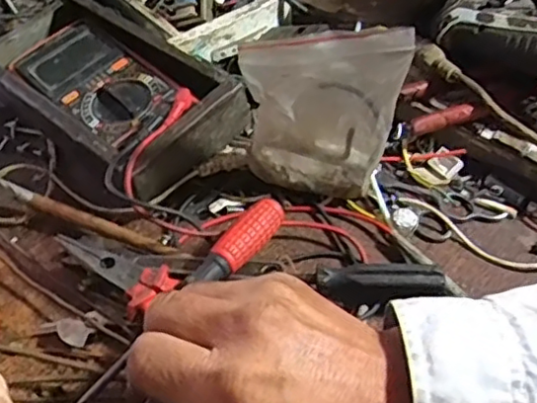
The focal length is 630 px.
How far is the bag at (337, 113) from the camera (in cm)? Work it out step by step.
Endpoints: (237, 59), (413, 58)
Physical size ≈ 11.3 cm
Size in the image = √((413 - 237)² + (59 - 58)²) = 176 px
Distance from the camera = focal length · physical size / size in the image = 630 · 11.3 / 176 = 40.4 cm
